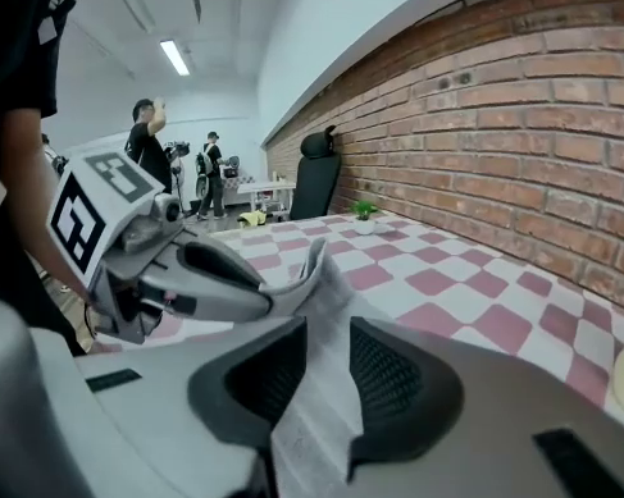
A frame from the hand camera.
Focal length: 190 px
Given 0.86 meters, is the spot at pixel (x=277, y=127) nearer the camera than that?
no
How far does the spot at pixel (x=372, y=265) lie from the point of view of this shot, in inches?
Roughly 14.8 inches.
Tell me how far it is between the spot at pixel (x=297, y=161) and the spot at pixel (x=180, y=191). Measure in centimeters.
They're about 345.8 centimeters apart.
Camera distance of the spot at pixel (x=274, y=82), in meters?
Its depth is about 1.740 meters.
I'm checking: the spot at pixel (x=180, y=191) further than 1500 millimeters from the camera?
yes
